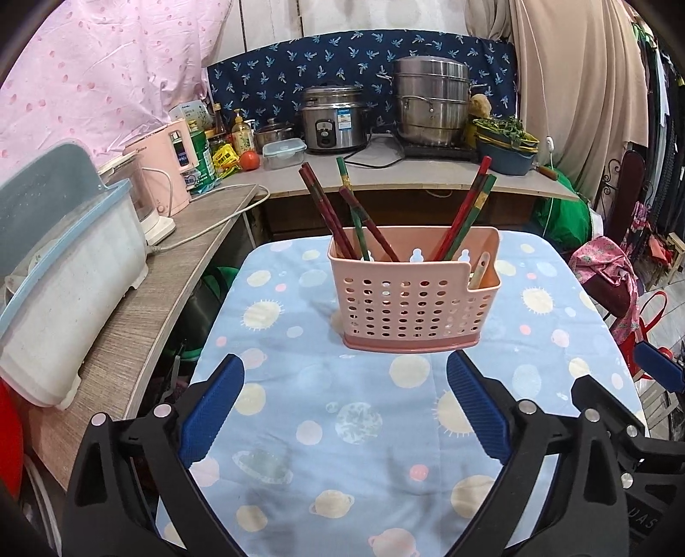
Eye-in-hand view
Between the pink perforated utensil basket at x=411, y=291 and the rice cooker at x=334, y=120, which is further from where the shot was taken?
Answer: The rice cooker.
Depth ordering question: the steel steamer pot at x=432, y=103 in front of the blue dotted tablecloth at x=355, y=428 relative to the camera? Answer yes or no.
Answer: No.
What is the depth value of the surface at x=450, y=70? (in cm)
Answer: 59.2 cm.
